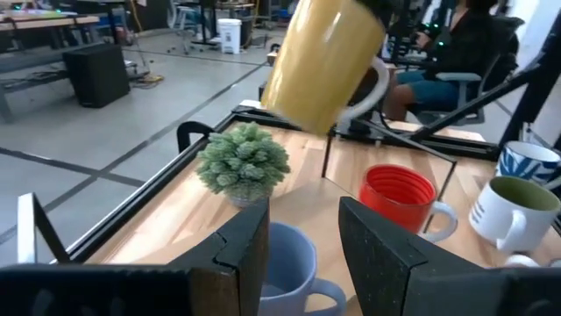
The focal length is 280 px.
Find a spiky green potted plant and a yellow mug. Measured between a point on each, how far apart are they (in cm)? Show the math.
Spiky green potted plant: at (242, 169), depth ≈ 44.3 cm
Yellow mug: at (336, 34), depth ≈ 24.3 cm
Offset across the image ≈ 16.4 cm
Depth offset = 44.3 - 24.3 = 20.0 cm
Straight-line distance = √(offset across the image² + depth offset²) = √(16.4² + 20.0²) = 25.9 cm
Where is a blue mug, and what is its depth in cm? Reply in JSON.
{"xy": [289, 245], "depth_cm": 29.0}
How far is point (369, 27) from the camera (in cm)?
24.7
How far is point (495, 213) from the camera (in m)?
0.442
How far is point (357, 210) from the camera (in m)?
0.091
